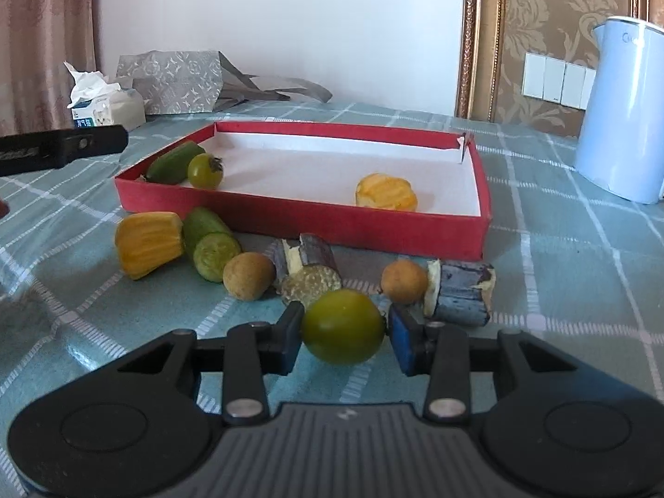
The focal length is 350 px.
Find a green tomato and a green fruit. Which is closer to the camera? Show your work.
Green tomato: at (205, 172), depth ≈ 29.2 cm
Green fruit: at (342, 327), depth ≈ 12.2 cm
Compare the depths: 12.2 < 29.2
Answer: green fruit
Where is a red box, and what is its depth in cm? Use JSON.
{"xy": [430, 157], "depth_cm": 37.6}
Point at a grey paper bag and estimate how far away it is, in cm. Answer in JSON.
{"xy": [174, 82], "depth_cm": 57.4}
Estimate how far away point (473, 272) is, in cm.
17.0
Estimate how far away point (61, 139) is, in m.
0.133
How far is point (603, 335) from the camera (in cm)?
16.3
